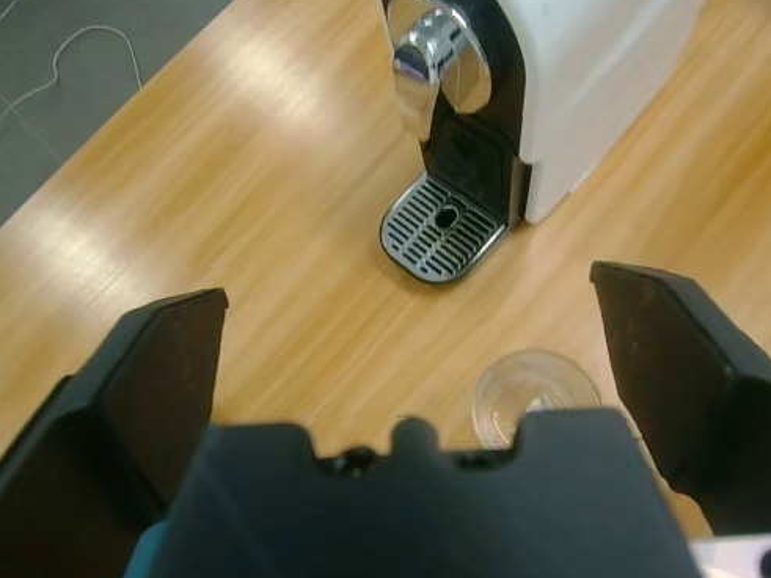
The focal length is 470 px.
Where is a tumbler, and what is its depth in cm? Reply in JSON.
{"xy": [534, 388], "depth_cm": 34.4}
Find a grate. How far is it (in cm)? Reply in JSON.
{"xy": [443, 226], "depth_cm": 36.2}
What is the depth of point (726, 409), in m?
0.076
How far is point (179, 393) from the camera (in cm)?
9.6
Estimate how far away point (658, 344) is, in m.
0.093
